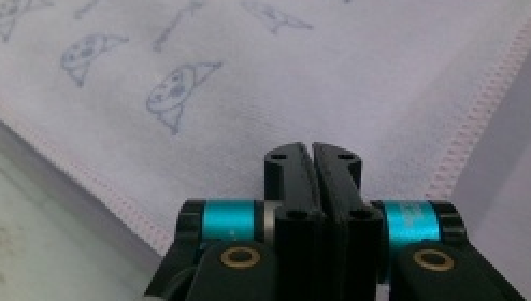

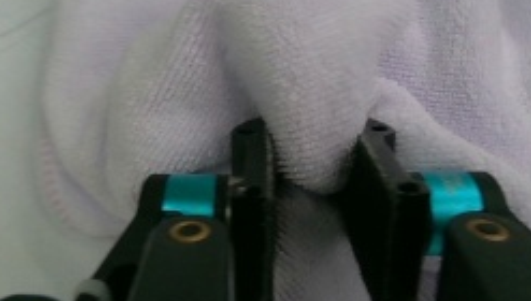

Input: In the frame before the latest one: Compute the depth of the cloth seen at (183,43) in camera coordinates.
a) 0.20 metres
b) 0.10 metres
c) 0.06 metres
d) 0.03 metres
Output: a)
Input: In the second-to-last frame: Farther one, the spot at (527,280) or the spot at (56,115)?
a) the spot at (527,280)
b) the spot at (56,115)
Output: b)
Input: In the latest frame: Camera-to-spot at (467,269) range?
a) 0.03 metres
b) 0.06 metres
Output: b)
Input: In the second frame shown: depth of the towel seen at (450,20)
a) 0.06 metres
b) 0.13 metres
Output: b)
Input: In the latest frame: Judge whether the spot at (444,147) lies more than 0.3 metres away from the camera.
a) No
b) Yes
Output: a)
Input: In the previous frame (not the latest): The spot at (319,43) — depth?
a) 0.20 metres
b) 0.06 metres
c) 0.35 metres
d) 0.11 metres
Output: a)
